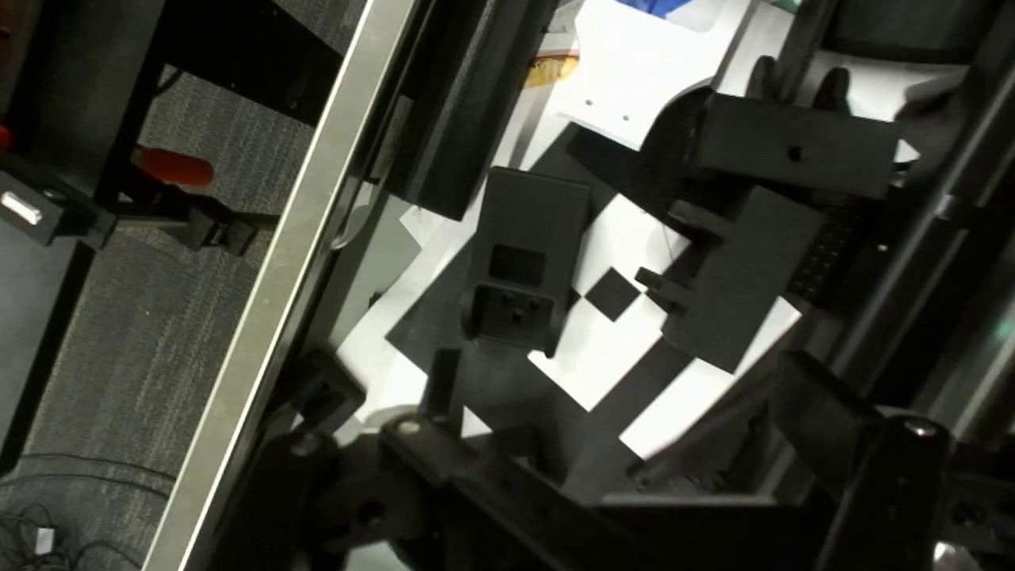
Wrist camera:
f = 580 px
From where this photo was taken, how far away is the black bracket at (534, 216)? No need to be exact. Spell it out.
Twenty-five centimetres.
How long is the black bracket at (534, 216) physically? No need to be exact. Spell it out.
Eight centimetres.
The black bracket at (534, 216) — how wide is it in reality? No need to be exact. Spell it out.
Four centimetres.
